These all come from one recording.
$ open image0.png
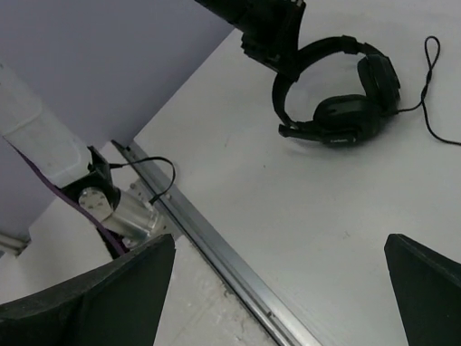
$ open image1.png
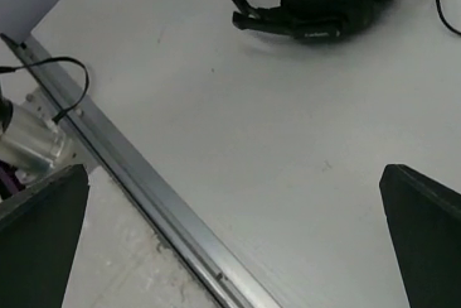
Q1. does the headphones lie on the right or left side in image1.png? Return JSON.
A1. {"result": "right"}

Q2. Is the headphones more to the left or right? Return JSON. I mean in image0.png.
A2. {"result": "right"}

